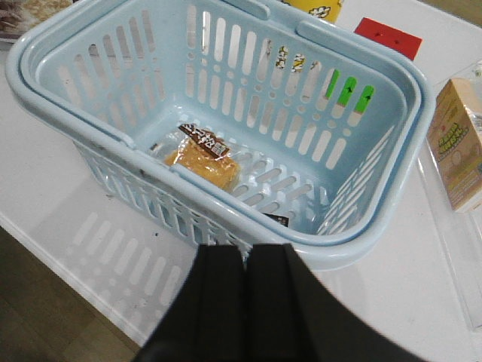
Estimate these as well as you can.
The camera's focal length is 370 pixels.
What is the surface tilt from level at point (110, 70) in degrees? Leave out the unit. 85
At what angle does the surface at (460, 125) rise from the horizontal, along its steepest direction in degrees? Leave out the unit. 88
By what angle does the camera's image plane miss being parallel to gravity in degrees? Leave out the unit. 57
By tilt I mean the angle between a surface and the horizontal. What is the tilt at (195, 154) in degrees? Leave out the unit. 28
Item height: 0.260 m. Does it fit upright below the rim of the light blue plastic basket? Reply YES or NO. NO
